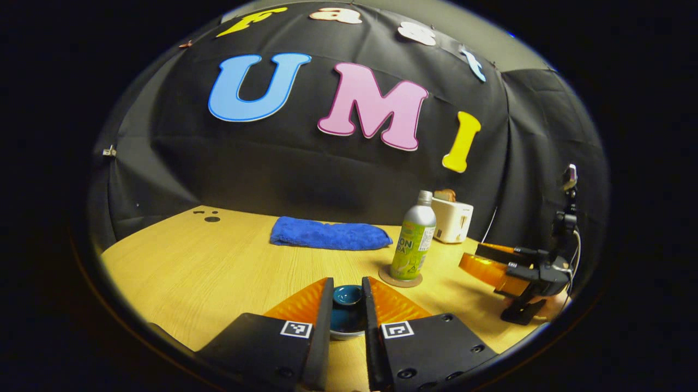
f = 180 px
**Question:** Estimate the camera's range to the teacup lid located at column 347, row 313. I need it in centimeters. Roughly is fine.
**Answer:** About 10 cm.

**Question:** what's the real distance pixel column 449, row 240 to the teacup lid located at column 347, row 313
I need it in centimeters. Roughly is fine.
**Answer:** About 59 cm.

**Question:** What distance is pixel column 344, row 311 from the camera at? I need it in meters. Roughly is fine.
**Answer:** About 0.10 m.

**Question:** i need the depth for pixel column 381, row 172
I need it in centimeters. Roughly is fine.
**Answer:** About 60 cm.

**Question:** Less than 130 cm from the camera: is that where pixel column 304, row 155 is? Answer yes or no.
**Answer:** Yes.

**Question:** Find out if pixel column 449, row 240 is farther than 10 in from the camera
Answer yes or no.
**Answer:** Yes.

